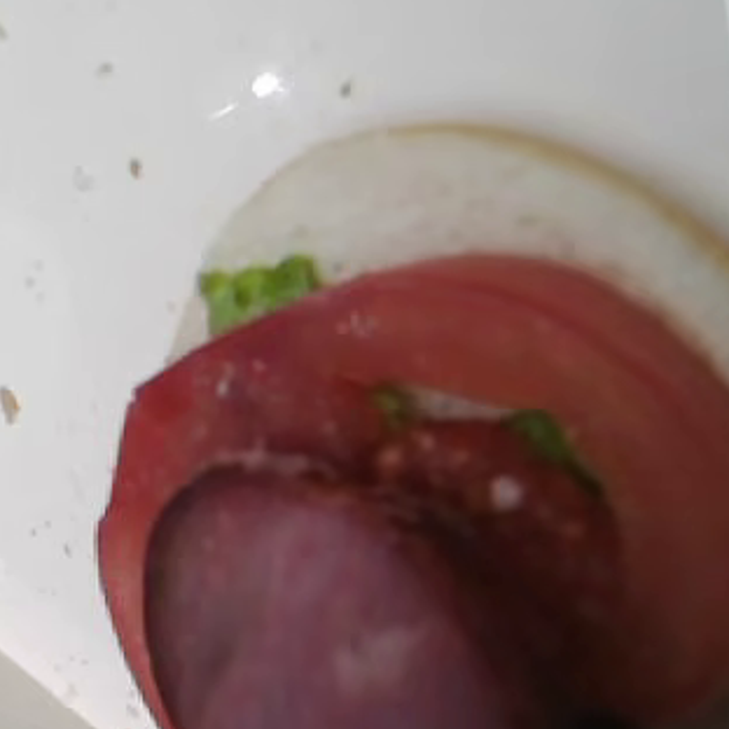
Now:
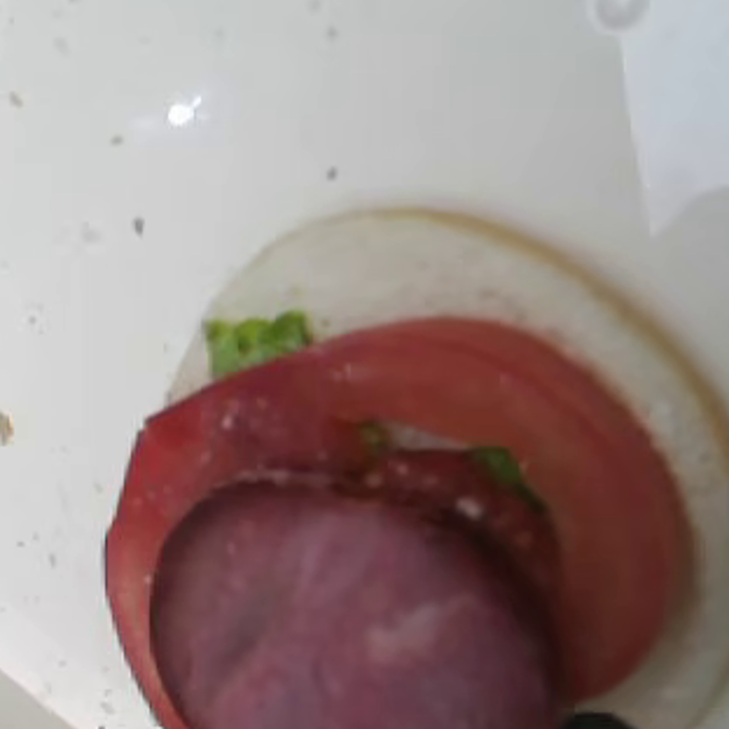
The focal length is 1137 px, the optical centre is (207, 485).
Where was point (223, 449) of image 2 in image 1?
[218, 421]
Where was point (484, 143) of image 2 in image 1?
[526, 36]
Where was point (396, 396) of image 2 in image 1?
[413, 351]
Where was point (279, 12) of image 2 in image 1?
out of view
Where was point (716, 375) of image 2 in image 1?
out of view
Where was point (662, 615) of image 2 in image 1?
out of view
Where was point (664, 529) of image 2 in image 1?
out of view
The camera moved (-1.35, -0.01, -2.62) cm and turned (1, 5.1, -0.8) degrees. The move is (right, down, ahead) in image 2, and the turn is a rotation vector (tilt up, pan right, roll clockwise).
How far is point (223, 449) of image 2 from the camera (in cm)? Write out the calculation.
In image 1: (218, 421)
Lens distortion: small
Without the rotation = (218, 421) rotated by (-1, -5.1, 0.8) degrees = (117, 440)
Shift in x = 117 - 223 = -106 px
Pixels from centre = 117 - 207 = -90 px
Depth = (focal length * move right - pixels from centre * move ahead) / shift = (1137 * (-1.35) - (-90) * (-2.62)) / (-106) = (-1534.95 - 235.8) / (-106) = -1770.75 / (-106) = 16.7 cm
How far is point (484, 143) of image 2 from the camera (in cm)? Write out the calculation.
In image 1: (526, 36)
Lens distortion: small
Without the rotation = (526, 36) rotated by (-1, -5.1, 0.8) degrees = (423, 71)
Shift in y = 71 - 143 = -72 px
Pixels from centre = 71 - 485 = -414 px
Depth = (focal length * move down - pixels from centre * move ahead) / shift = (1137 * (-0.01) - (-414) * (-2.62)) / (-72) = (-11.37 - 1084.68) / (-72) = -1096.05 / (-72) = 15.2 cm
